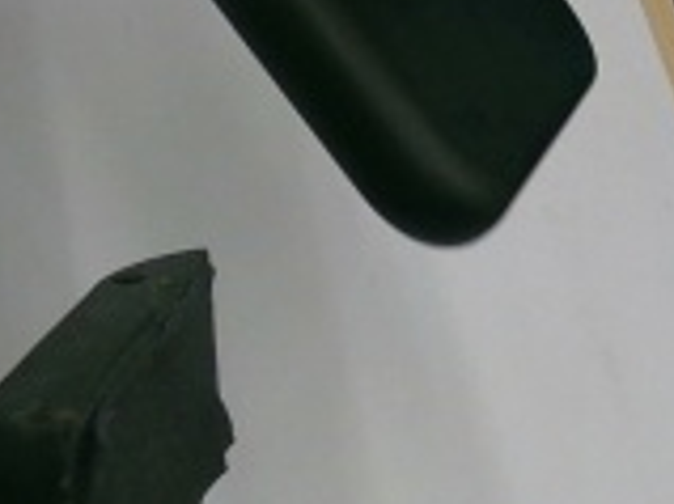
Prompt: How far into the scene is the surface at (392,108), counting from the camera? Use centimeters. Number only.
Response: 10.6

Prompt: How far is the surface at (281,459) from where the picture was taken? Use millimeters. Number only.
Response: 218

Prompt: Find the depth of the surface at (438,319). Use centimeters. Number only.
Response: 27.0

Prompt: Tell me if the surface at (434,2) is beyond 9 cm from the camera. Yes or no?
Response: yes

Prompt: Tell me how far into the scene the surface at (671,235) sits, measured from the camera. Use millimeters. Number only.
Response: 384

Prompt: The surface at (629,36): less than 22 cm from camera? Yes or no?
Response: no

